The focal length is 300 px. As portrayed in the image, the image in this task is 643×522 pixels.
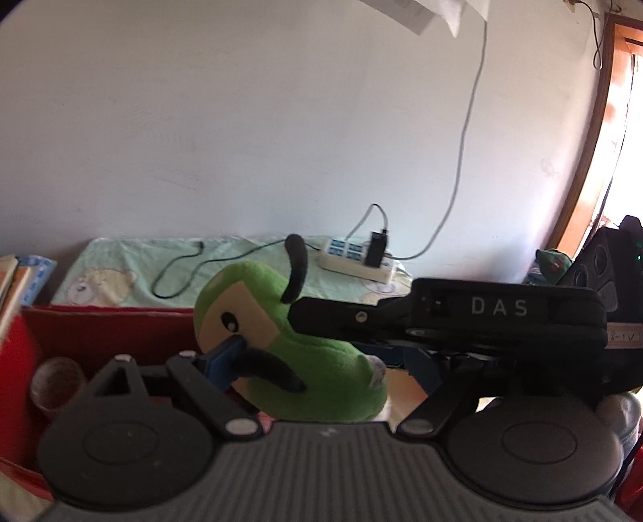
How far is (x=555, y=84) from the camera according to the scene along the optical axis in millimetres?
712

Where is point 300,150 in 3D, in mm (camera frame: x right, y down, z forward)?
(-71, -265, 641)

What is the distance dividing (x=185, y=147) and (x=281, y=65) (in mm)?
269

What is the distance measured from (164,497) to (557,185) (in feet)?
4.68

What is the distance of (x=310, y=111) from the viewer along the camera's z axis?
596 millimetres

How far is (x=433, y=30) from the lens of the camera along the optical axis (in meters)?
0.55

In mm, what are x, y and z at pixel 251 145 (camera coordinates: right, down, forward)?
(-174, -266, 597)

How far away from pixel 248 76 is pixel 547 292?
64.0 centimetres

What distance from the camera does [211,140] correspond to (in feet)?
1.84

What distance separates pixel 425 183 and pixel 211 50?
643 mm

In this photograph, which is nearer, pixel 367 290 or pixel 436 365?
pixel 436 365

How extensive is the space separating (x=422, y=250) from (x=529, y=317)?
86.2 cm

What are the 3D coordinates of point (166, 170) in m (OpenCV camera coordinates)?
(-0.360, -0.211, 0.556)

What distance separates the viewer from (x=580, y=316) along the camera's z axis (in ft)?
0.20

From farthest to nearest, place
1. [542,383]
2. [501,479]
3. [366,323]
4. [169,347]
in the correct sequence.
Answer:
[169,347]
[366,323]
[542,383]
[501,479]

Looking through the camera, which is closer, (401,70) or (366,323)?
(366,323)

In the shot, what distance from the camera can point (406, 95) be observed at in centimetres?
63.6

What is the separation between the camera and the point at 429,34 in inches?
21.63

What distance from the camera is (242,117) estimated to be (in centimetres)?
55.7

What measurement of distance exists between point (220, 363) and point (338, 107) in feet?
2.10

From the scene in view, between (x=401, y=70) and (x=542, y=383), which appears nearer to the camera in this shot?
(x=542, y=383)

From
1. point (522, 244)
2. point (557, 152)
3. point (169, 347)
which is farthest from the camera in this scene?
point (522, 244)
